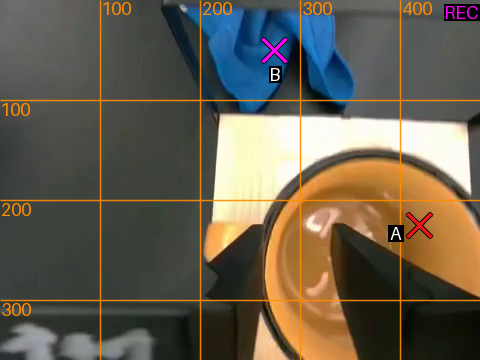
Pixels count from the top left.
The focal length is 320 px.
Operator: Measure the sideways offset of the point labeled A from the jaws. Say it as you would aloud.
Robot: seven centimetres to the right
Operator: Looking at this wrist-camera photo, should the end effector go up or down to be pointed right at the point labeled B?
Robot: up
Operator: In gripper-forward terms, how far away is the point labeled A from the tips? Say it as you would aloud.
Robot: five centimetres
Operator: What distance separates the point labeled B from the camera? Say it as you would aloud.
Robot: twenty-nine centimetres
